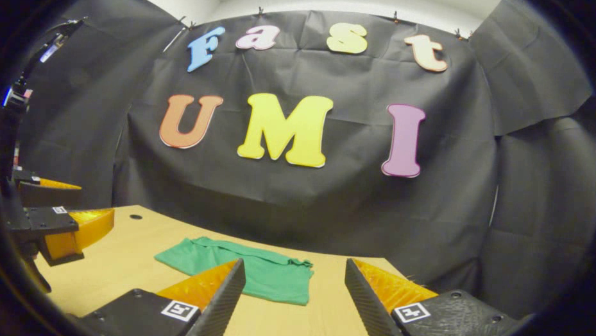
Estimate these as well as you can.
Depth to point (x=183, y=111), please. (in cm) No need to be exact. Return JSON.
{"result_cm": 84}
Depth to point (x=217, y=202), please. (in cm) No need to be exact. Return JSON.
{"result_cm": 77}
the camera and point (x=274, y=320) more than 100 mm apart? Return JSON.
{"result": true}
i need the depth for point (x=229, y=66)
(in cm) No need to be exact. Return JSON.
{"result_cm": 86}
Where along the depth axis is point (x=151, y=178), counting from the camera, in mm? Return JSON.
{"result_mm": 817}
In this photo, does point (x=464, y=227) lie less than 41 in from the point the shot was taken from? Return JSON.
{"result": true}
